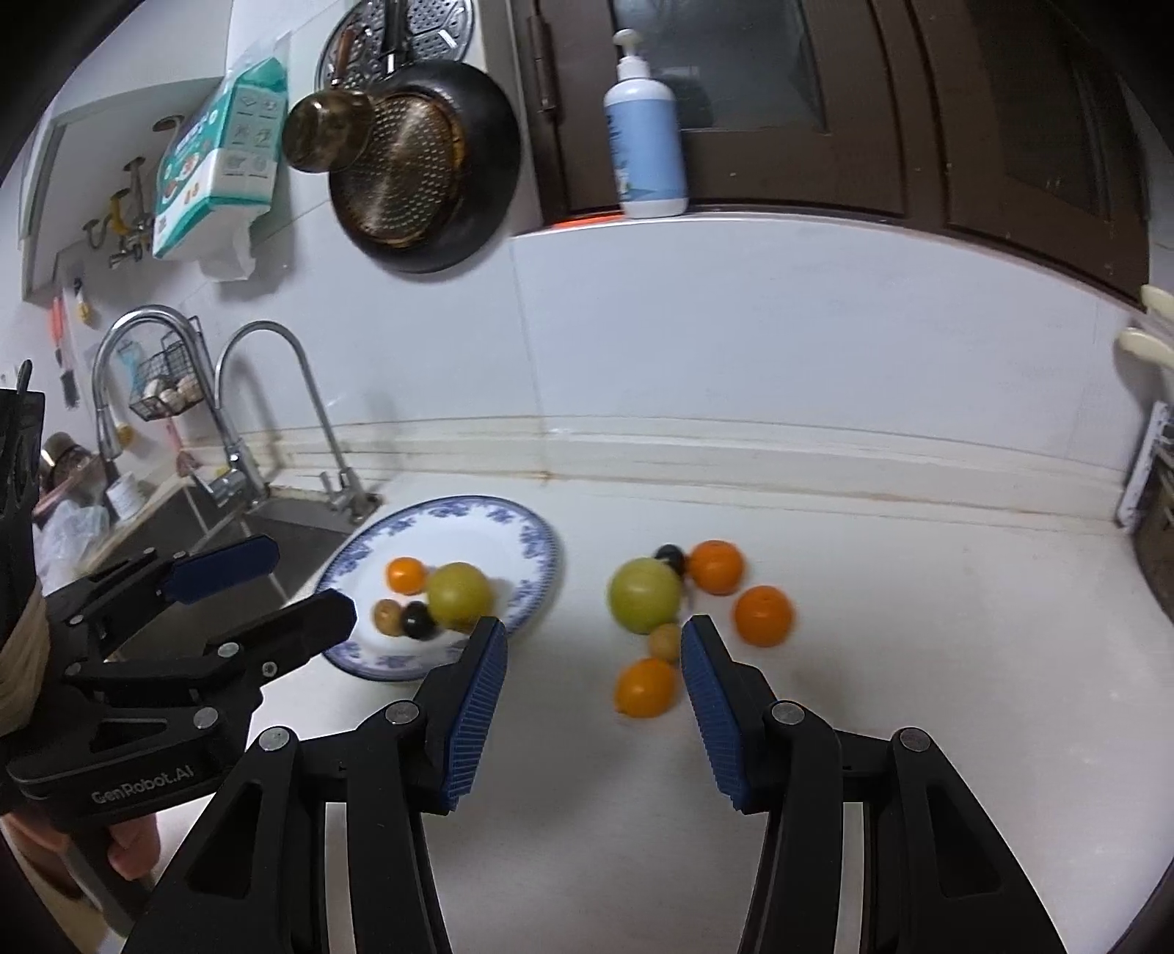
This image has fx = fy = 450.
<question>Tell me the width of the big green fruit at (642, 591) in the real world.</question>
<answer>The big green fruit at (642, 591) is approximately 4.8 centimetres in width.</answer>
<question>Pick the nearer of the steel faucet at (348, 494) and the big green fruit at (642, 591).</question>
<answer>Of the steel faucet at (348, 494) and the big green fruit at (642, 591), nearest the camera position is the big green fruit.</answer>
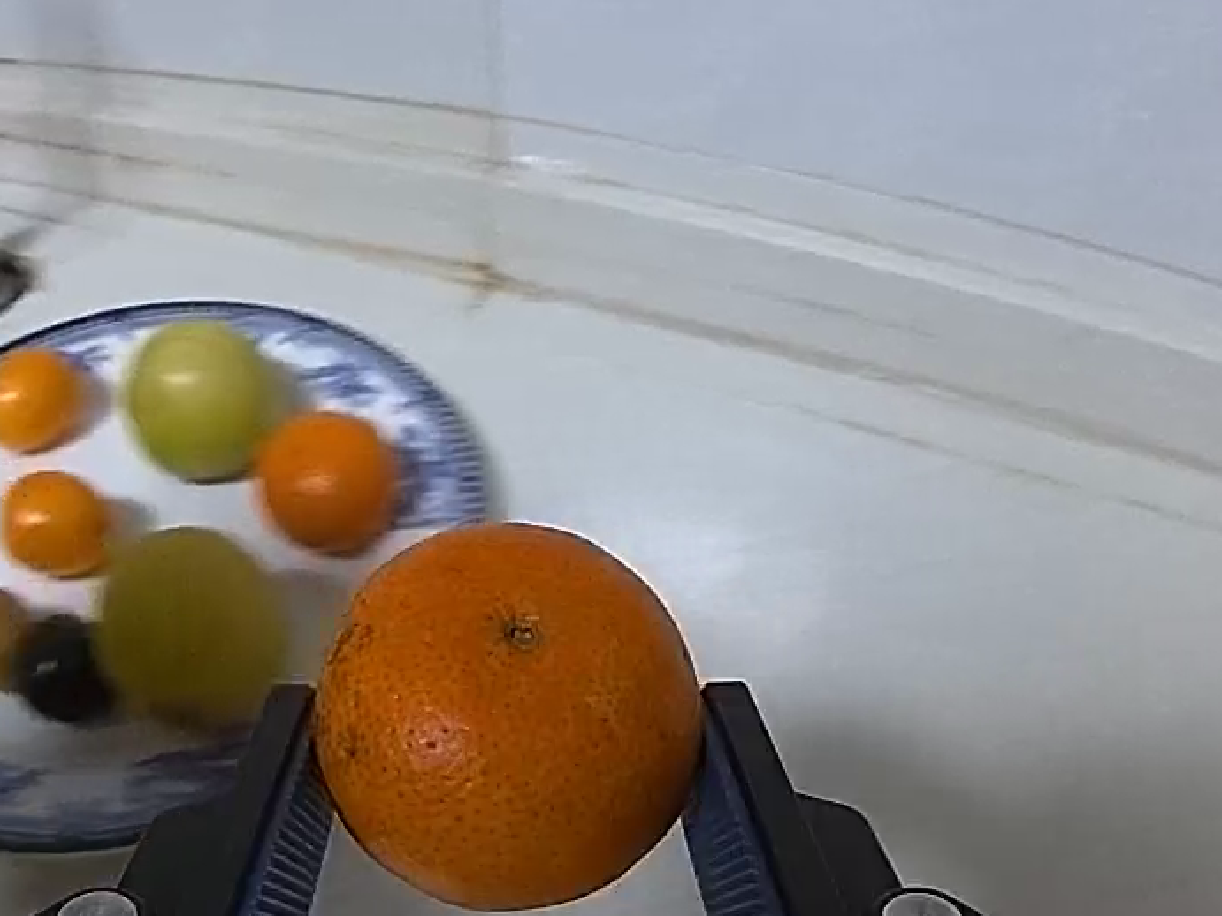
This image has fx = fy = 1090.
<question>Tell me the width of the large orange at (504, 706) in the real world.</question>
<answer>The large orange at (504, 706) is approximately 4.1 centimetres in width.</answer>
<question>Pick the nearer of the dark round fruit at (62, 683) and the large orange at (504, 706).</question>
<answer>Of the dark round fruit at (62, 683) and the large orange at (504, 706), nearest the camera position is the large orange.</answer>
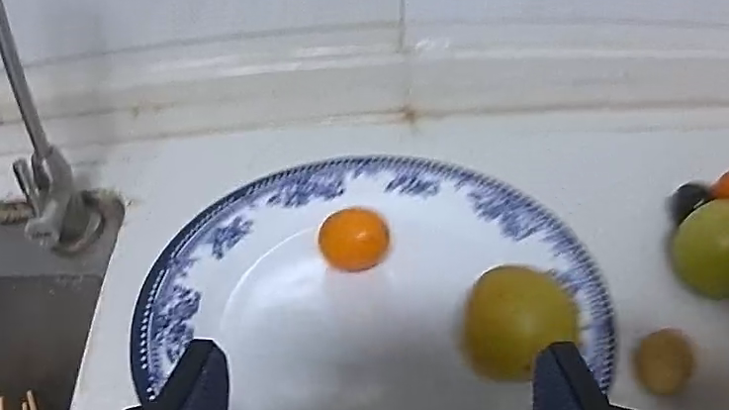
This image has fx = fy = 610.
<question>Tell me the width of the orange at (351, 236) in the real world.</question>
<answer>The orange at (351, 236) is approximately 3.5 centimetres in width.</answer>
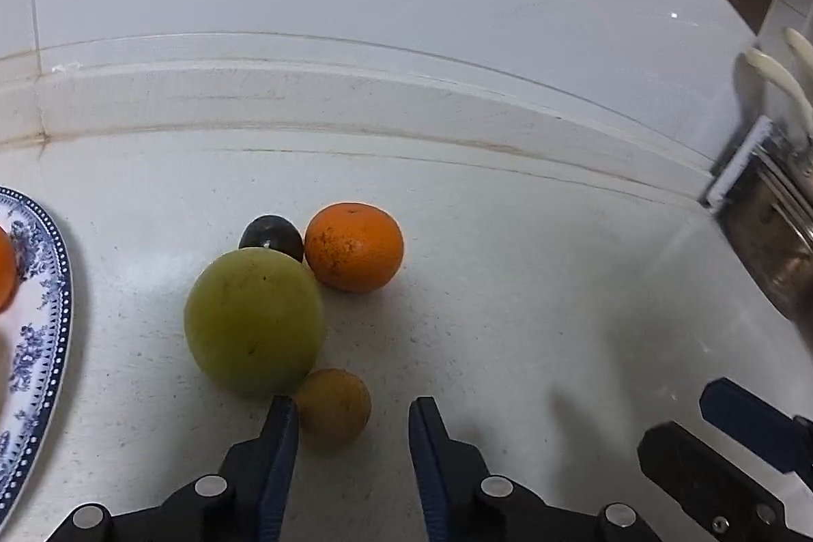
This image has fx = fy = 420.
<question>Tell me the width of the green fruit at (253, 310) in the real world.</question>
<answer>The green fruit at (253, 310) is approximately 4.5 centimetres in width.</answer>
